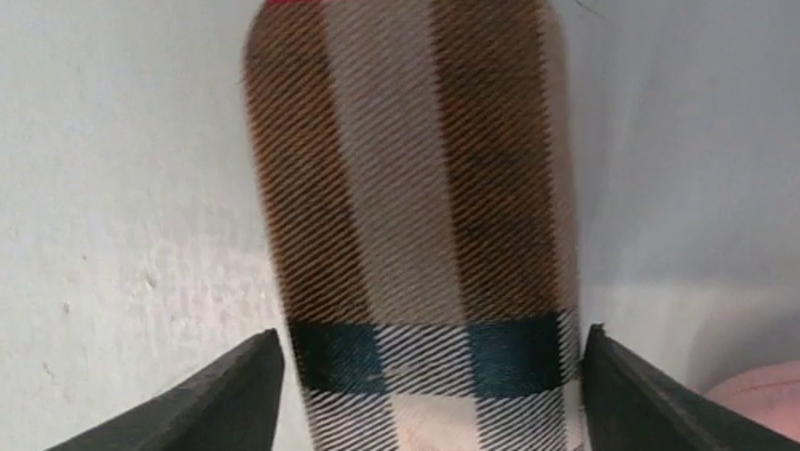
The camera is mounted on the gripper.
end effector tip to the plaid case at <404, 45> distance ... 65 millimetres
